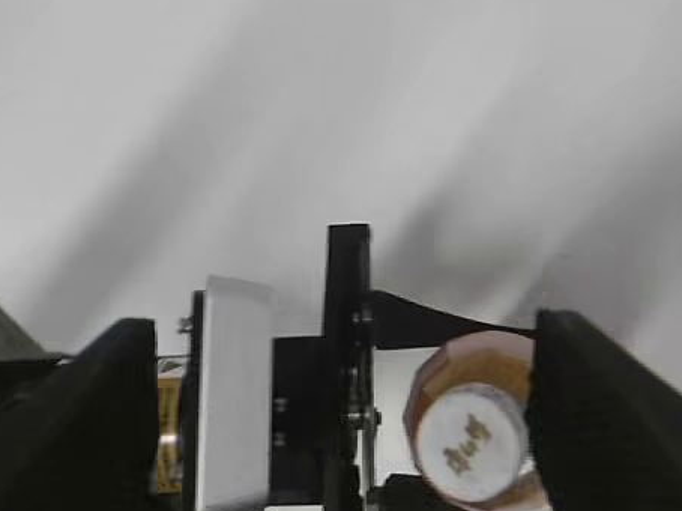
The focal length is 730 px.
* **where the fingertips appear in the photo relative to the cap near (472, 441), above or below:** above
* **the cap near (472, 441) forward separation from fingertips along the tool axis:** 2.2 inches
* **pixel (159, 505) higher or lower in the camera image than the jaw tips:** lower
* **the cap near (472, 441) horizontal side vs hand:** right
